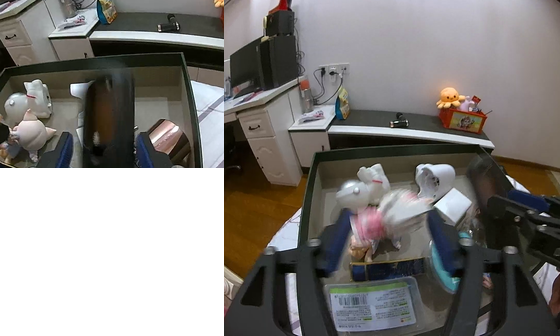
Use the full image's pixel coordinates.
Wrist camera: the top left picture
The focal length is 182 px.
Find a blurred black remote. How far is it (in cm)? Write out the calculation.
Pixel: (108, 154)
Edges: (82, 160), (134, 163)
Size in pixels = sqrt((134 - 82)^2 + (163 - 160)^2) = 52 px
Physical size: about 3.0 cm
Depth = focal length * physical size / size in pixels = 182 * 3.0 / 52 = 10.5 cm
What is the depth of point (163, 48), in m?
0.888
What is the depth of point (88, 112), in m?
0.121
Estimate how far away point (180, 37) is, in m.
0.836
